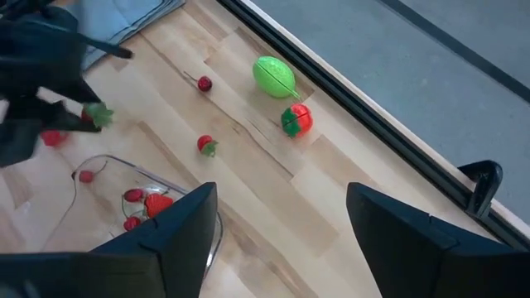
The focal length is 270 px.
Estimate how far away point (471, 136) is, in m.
1.256
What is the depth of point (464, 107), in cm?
130.3
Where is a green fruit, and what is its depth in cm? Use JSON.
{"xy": [271, 70], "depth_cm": 37.9}
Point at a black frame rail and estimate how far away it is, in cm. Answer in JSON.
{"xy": [483, 170], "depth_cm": 35.4}
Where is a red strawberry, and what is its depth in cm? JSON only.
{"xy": [157, 202], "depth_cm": 34.4}
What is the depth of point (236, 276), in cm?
34.3
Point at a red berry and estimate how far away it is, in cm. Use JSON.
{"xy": [133, 194], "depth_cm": 36.0}
